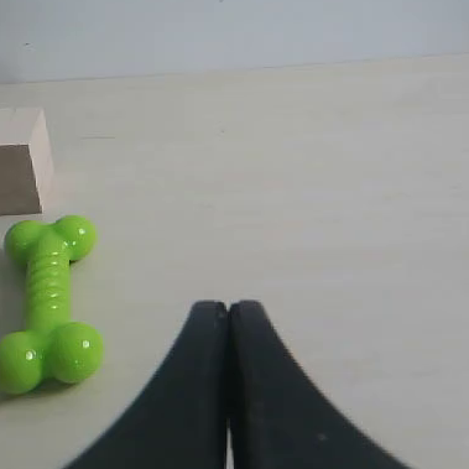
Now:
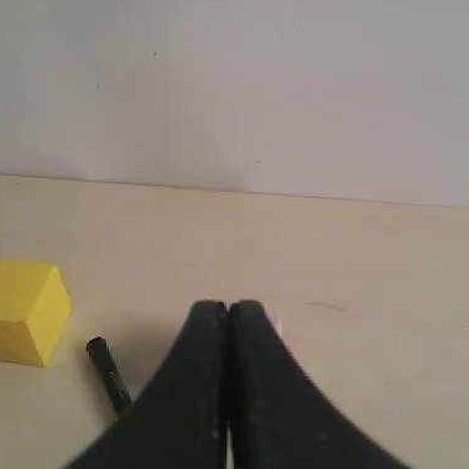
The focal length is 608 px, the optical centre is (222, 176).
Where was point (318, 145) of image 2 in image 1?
[81, 12]
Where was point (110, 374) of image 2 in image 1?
out of view
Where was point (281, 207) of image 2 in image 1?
[56, 83]
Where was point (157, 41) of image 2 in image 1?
out of view
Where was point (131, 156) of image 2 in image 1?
out of view
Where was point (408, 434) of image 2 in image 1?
[175, 192]
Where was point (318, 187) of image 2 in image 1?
[90, 62]
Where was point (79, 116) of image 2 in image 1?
out of view
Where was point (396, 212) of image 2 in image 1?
[164, 75]
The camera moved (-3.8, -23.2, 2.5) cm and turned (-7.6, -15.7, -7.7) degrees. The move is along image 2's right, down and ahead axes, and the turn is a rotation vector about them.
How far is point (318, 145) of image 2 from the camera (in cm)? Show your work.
In image 1: (81, 12)
Lens distortion: small
With the camera's turn undone = (81, 12) rotated by (7.6, 15.7, 7.7) degrees = (276, -81)
Disparity in y = -81 − 145 = -226 px
Pixels from centre = -81 − 176 = -257 px
Depth = (focal length × move down − pixels from centre × move ahead) / disparity = (608 × (-23.2) − (-257) × 2.5) / (-226) = (-14105.6 − (-642.5)) / (-226) = -13463.1 / (-226) = 59.6 cm
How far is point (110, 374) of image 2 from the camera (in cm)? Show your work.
In image 1: out of view, so can't triangulate
Estimated depth ≈ 48.1 cm
